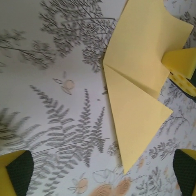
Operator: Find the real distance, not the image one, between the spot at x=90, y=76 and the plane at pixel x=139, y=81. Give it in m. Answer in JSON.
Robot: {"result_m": 0.064}
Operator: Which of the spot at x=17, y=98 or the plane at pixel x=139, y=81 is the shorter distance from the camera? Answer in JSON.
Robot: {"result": "spot at x=17, y=98"}
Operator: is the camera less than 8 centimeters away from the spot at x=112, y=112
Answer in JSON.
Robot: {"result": false}
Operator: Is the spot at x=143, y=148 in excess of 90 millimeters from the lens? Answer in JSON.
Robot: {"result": true}
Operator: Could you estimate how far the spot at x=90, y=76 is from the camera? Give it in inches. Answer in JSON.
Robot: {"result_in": 5.2}
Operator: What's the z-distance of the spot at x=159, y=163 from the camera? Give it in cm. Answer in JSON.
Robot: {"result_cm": 25.9}
